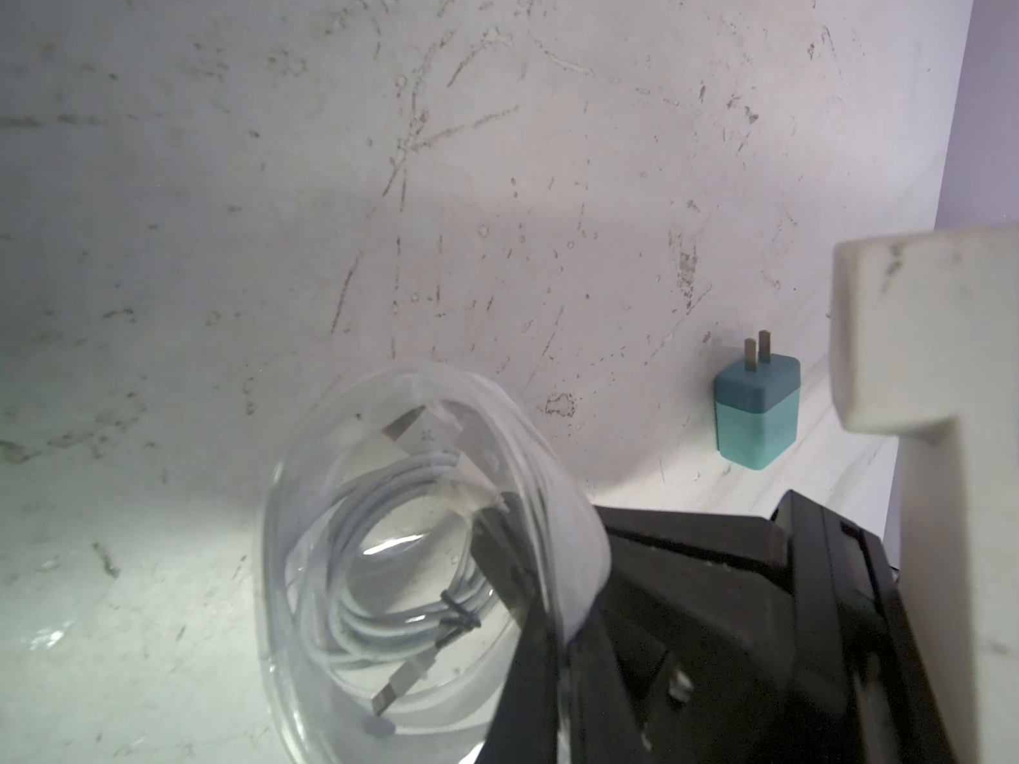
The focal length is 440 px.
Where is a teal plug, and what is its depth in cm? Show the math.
Location: (760, 383)
Opposite edges: (715, 400), (798, 400)
Size in pixels = 798 − 715 = 83 px
Actual size ≈ 4.2 cm
Distance = focal length × actual size / size in pixels = 440 × 4.2 / 83 = 22.3 cm
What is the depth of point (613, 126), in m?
0.161
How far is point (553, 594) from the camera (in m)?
0.088
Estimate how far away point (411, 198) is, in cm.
12.3
